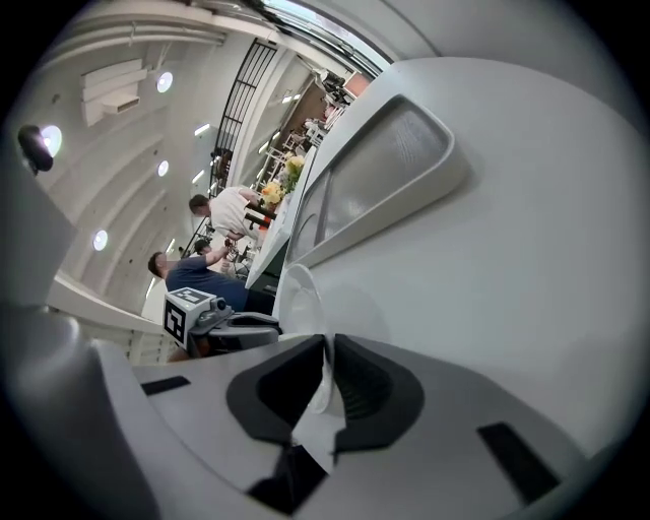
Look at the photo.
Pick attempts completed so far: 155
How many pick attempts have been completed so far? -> 155 pick attempts have been completed so far.
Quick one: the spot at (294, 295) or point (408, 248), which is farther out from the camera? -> The spot at (294, 295) is more distant.
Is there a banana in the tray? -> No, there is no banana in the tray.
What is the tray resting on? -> The tray is on a white table.
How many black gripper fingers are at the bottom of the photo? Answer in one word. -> Two
